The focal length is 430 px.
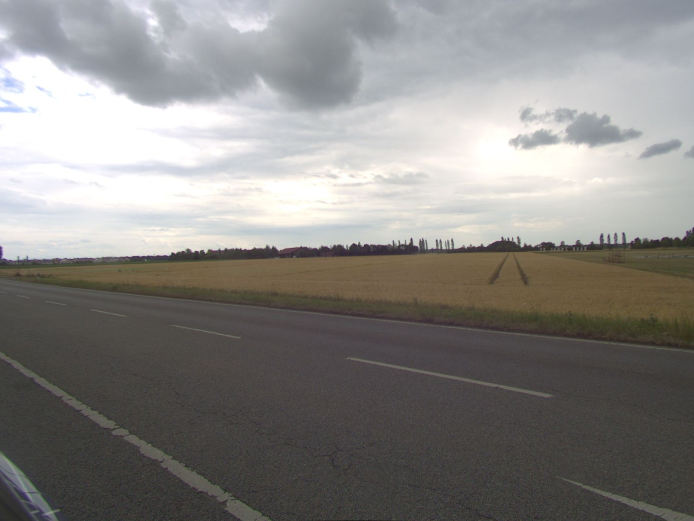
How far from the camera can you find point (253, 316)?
12556mm

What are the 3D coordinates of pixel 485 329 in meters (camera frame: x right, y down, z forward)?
(3.00, 1.45, 9.30)

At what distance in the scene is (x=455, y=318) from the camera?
10.4 m

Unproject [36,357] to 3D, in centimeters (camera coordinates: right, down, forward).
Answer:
(-506, 154, 722)

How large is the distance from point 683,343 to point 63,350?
1074 cm

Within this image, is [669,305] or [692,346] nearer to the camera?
[692,346]

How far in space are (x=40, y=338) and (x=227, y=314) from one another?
15.5 ft

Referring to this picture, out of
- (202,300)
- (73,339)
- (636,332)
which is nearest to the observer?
(636,332)

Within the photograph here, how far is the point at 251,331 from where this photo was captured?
965 centimetres

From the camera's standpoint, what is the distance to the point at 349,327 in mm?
9907

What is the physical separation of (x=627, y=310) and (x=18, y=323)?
17.1 meters

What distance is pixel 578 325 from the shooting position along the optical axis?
877 cm

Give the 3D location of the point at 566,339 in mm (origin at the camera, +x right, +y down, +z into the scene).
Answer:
(4037, 1413, 7857)

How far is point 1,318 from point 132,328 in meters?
5.82

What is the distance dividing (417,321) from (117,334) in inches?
270

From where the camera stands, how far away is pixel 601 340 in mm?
7798

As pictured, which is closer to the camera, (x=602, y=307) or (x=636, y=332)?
(x=636, y=332)

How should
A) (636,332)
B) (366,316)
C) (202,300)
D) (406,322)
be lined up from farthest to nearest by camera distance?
(202,300), (366,316), (406,322), (636,332)

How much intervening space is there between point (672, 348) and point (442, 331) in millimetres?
3983

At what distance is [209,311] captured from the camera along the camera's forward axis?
14.0 m

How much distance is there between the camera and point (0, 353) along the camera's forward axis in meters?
7.64

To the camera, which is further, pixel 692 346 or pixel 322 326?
pixel 322 326

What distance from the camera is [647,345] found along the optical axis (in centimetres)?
710
